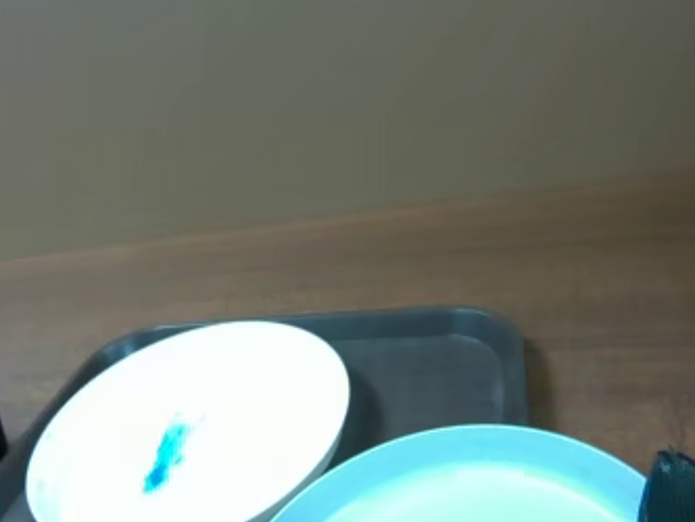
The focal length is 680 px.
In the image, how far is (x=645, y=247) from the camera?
48.6 centimetres

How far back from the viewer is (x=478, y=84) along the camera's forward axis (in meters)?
0.571

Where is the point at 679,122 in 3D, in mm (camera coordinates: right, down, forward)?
(273, -115, 563)

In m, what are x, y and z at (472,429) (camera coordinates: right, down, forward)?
(0.058, 0.078, 0.320)

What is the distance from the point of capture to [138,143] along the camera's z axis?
2.109 ft

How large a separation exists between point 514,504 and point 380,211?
13.95 inches

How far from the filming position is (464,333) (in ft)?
1.428

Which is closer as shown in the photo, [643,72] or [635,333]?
[635,333]

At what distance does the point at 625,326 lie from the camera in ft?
1.357

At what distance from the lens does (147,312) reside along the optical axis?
55.3cm

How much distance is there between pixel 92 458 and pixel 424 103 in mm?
384

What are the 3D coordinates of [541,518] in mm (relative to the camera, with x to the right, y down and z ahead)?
(84, 112, 304)

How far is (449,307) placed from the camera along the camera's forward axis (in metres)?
0.447

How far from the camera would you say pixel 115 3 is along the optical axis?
577mm

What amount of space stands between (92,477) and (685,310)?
0.360 m

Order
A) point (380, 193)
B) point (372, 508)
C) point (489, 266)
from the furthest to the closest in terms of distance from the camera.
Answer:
point (380, 193)
point (489, 266)
point (372, 508)

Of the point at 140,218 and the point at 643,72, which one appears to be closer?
the point at 643,72

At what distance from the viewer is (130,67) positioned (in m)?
0.606

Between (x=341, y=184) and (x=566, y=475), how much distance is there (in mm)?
385

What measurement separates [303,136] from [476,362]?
0.294m

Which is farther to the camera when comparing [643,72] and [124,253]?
[124,253]

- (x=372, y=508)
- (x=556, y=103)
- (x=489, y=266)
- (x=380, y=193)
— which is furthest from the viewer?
(x=380, y=193)

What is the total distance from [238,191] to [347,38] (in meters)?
0.182
